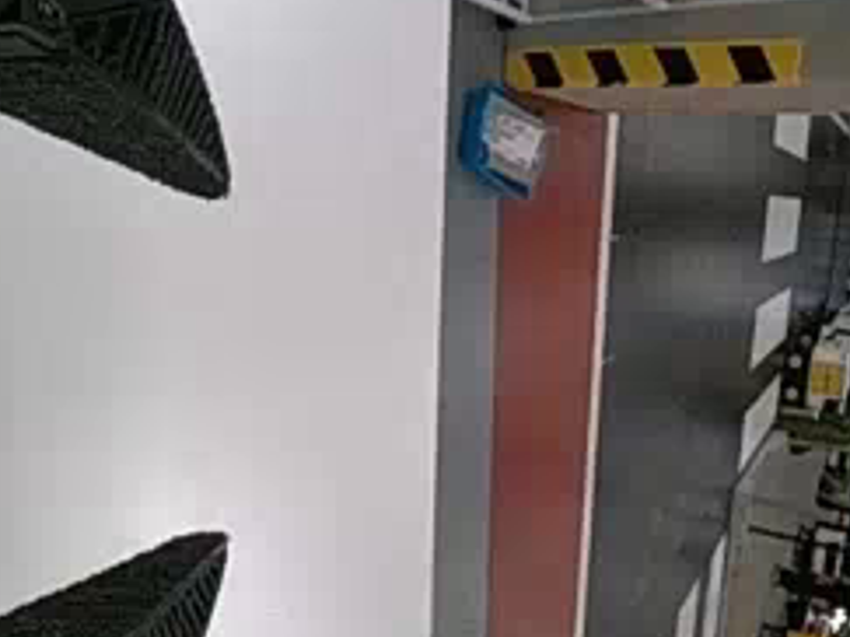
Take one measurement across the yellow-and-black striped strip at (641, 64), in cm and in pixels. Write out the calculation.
Real span ~ 78.7 cm
Edge pixels: (508, 66), (802, 62)
Span in pixels = sqrt((802 - 508)**2 + (66 - 62)**2) = 294 px
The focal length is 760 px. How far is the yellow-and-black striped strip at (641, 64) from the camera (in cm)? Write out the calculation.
Distance = focal length * real span / span in pixels = 760 * 78.7 / 294 = 203.4 cm
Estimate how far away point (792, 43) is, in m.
1.78
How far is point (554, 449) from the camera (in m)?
2.89
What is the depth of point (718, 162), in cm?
459.8
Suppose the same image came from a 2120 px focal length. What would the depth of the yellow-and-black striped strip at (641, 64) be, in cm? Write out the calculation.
Distance = focal length * real span / span in pixels = 2120 * 78.7 / 294 = 567.5 cm
